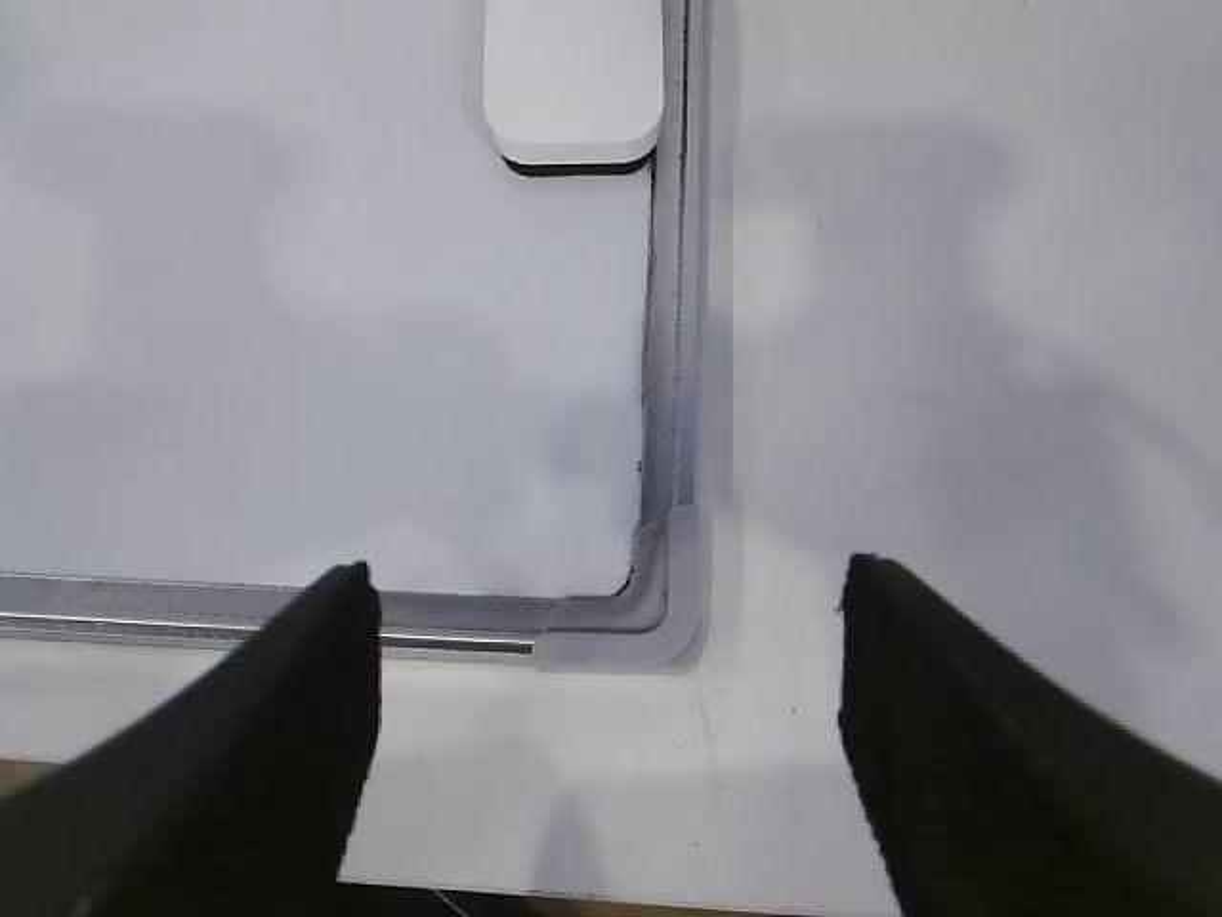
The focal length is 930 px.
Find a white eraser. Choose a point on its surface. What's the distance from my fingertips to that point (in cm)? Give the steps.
Where the fingertips would meet: at (606, 620), depth ~ 12.1 cm
White eraser: at (575, 90), depth ~ 32.5 cm
Forward = object depth - fingertip depth = 32.5 - 12.1 = 20.4 cm
Right of the fingertips ~ -1.3 cm
Down from the fingertips ~ -14.0 cm
Total distance = sqrt(forward**2 + right**2 + down**2) = sqrt(20.4**2 + (-1.3)**2 + (-14.0)**2) = 24.8 cm
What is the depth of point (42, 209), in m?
0.344
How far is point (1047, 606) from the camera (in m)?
0.286
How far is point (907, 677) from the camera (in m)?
0.098
